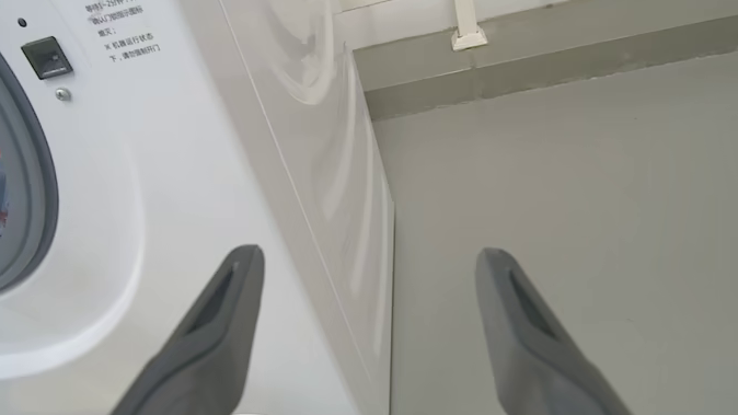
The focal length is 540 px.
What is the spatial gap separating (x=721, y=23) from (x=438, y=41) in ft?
1.666

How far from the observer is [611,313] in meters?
0.582

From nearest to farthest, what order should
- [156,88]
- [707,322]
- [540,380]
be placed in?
[540,380] → [156,88] → [707,322]

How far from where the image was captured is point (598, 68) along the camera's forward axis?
1.007m

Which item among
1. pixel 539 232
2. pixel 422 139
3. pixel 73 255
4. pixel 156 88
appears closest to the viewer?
pixel 156 88

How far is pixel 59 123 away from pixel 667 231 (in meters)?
0.651

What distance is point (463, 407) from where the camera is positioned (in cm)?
53.9

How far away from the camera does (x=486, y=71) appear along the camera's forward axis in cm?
100.0

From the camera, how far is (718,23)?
3.068ft

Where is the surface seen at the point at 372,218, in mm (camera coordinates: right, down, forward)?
(5, 14, 644)

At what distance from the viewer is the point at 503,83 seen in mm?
1023

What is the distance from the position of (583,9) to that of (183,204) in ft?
3.368

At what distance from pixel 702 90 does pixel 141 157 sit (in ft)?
3.005

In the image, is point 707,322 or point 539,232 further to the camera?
point 539,232

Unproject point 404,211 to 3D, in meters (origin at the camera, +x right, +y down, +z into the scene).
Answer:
(0.056, 0.008, 0.828)

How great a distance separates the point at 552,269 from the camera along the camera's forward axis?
65.2cm

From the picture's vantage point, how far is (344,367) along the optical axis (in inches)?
16.89

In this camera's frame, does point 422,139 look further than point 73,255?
Yes

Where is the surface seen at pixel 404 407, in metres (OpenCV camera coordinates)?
(0.037, 0.205, 0.558)

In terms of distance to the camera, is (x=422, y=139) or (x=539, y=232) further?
(x=422, y=139)

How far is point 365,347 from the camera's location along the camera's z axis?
0.502 meters

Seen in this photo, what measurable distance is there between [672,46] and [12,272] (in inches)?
41.77

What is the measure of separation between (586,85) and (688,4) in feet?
0.794
